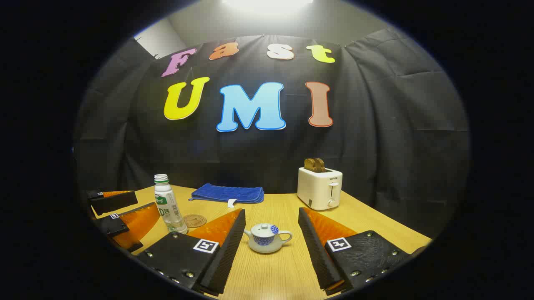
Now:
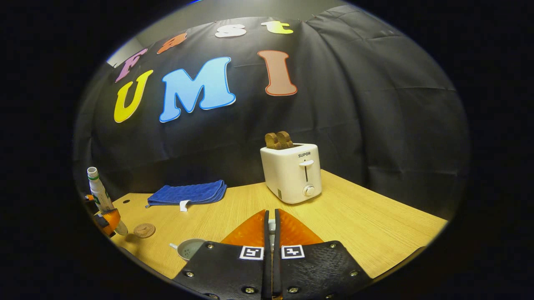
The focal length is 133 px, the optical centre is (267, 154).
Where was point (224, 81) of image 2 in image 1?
[277, 107]
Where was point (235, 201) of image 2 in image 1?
[274, 205]
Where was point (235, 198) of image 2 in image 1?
[273, 202]
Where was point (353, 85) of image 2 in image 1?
[378, 124]
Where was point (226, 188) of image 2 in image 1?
[264, 193]
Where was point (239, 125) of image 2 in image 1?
[284, 146]
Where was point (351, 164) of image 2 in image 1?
[363, 188]
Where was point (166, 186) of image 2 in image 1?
[208, 184]
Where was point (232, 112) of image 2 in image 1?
[280, 135]
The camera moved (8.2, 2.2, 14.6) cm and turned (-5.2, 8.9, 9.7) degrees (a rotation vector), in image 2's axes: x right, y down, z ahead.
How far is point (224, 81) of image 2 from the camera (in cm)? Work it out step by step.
Same point in image 1: (277, 107)
Lens distortion: too large to triangulate
Depth by eye ≈ 45.3 cm
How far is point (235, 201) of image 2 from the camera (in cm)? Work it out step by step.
Same point in image 1: (274, 205)
Lens distortion: too large to triangulate
Depth by eye ≈ 38.3 cm
